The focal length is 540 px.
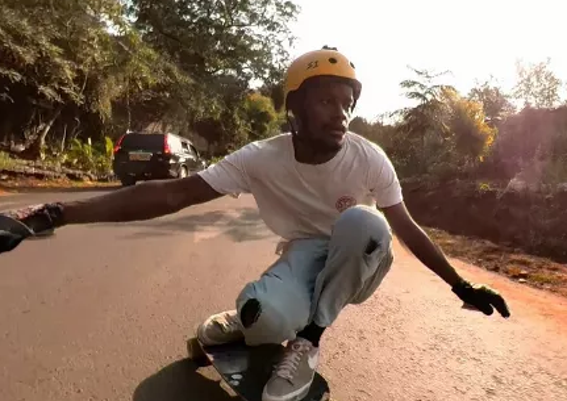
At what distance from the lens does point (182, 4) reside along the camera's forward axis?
101 feet

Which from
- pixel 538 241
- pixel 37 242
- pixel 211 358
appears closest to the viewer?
pixel 211 358

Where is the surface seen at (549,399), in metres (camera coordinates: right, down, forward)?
(1.19, 0.89, 2.34)

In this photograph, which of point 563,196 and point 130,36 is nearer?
point 563,196

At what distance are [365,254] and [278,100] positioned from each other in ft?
125

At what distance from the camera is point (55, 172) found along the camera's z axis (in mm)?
18241

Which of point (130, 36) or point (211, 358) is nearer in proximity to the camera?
point (211, 358)

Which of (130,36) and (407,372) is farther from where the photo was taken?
(130,36)

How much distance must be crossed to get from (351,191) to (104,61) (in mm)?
19220

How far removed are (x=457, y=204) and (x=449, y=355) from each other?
8.30m

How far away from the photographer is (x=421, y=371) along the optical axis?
260cm

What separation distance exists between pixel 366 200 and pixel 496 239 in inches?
265

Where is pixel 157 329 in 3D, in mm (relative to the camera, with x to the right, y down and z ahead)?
(-713, 731, 3076)

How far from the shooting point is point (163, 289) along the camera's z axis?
4.02m

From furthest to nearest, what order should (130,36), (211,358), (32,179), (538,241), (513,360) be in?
(130,36) → (32,179) → (538,241) → (513,360) → (211,358)

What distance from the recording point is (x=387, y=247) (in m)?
2.17

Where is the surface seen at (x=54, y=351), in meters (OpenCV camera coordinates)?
(-1.10, 0.73, 2.63)

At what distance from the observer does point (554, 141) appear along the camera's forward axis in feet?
37.0

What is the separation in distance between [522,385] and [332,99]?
1.60 metres

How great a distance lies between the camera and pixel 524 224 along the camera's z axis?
832 centimetres

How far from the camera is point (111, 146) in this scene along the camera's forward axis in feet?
78.6

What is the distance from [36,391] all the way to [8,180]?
15.0 metres

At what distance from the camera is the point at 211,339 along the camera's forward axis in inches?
95.9
